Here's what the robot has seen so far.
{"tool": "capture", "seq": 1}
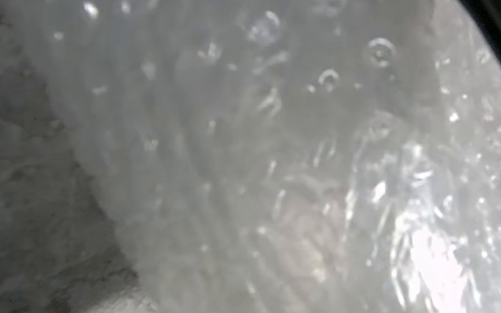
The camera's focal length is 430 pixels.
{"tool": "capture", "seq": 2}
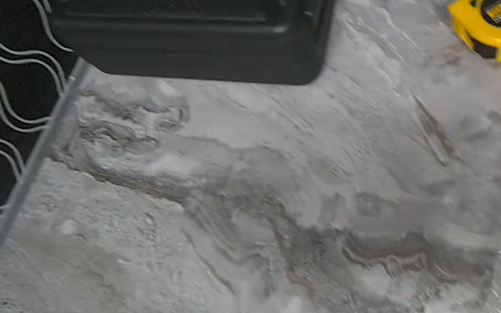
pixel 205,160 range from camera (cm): 33.5
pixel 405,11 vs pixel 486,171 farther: pixel 405,11
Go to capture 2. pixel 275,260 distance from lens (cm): 28.2
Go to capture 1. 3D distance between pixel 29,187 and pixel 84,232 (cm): 1.6
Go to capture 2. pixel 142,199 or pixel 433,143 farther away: pixel 142,199
